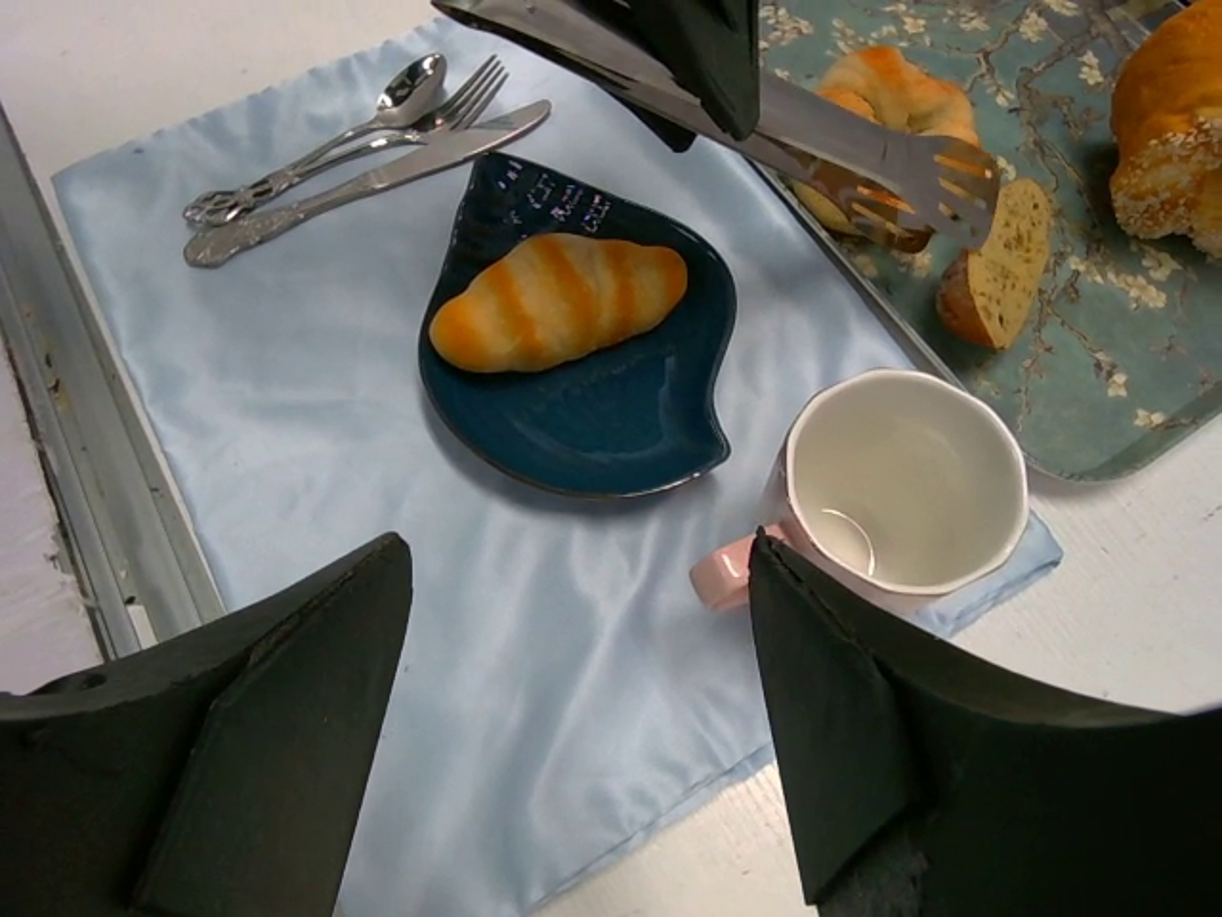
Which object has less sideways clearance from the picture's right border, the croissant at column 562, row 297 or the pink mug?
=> the pink mug
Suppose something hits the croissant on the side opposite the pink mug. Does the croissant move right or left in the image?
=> right
